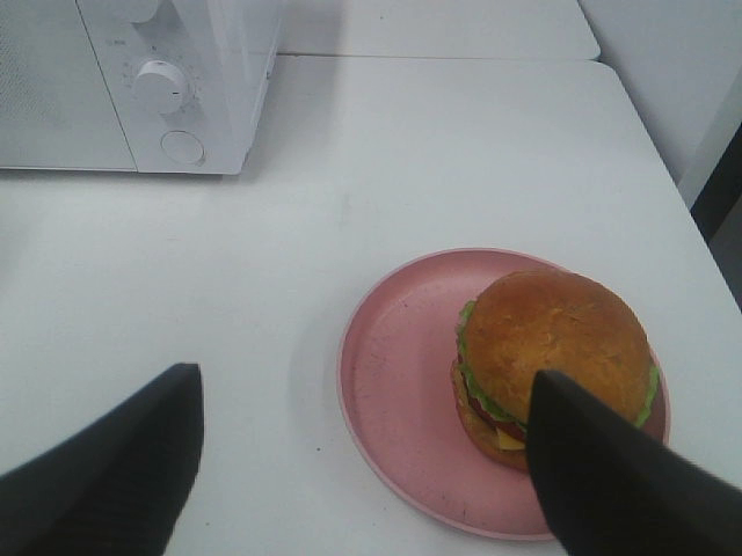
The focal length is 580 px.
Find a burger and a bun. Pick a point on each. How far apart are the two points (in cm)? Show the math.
Burger: at (539, 319), depth: about 29.1 cm
Bun: at (482, 434), depth: about 33.8 cm
Difference across the image: about 7.5 cm
Depth difference = 33.8 - 29.1 = 4.7 cm
Straight-line distance = sqrt(difference across the image^2 + depth difference^2) = sqrt(7.5^2 + 4.7^2) = 8.9 cm
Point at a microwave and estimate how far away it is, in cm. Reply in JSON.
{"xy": [128, 86], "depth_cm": 45.8}
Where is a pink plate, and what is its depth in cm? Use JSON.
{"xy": [398, 352], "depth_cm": 40.4}
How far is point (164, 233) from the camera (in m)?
0.49
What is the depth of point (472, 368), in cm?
30.9
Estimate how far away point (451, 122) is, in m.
0.61
